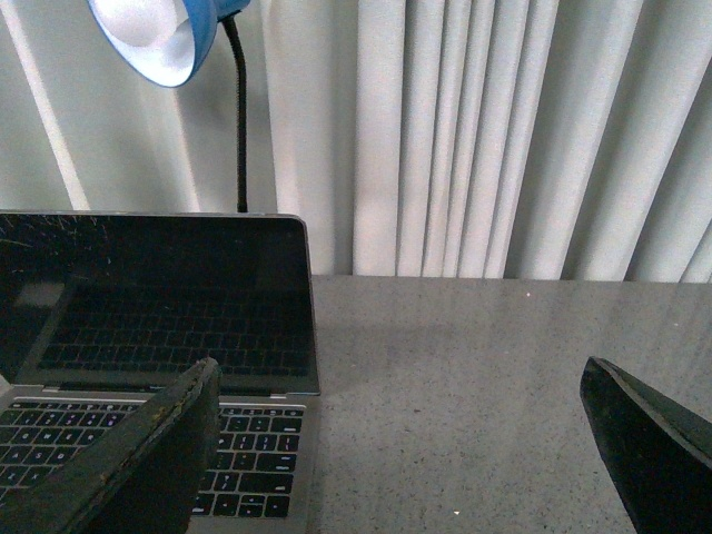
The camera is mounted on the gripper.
In gripper coordinates, the offset from the fingertips to the blue desk lamp is 165 millimetres to the left, 56 millimetres up and 325 millimetres forward.
